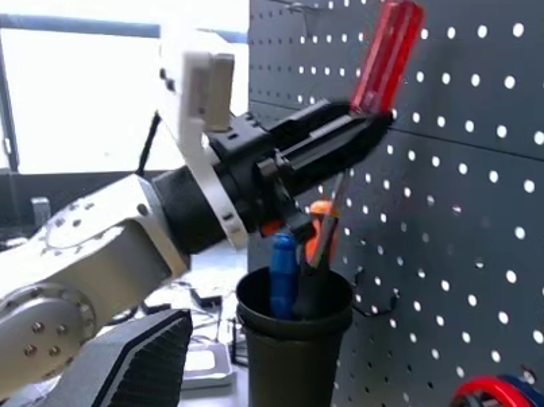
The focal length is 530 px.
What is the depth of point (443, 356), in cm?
31.7
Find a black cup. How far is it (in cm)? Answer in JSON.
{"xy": [292, 359], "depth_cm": 34.2}
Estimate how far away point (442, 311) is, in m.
0.312
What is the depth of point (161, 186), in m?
0.280
